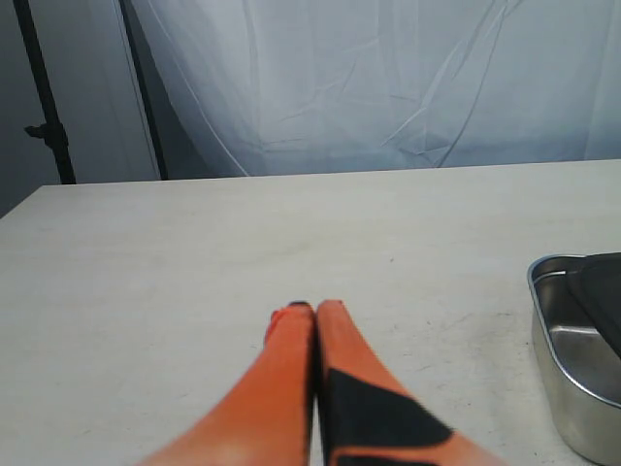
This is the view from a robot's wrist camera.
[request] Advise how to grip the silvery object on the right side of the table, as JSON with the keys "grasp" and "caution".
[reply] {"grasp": "pinch the exposed rim with one finger inside and one outside", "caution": "avoid knocking the black item resting at its top, and grip firmly because smooth metal can slip"}
[request] If I'm looking through this camera, how far away is the point at (478, 137) in centimetres?
[reply] 72.6 centimetres
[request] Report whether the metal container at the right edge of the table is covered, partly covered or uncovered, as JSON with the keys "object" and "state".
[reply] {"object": "metal container", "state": "partly covered"}
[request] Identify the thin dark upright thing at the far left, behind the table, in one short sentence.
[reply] It is a black pole with a clamp or knob on it, like part of a stand.
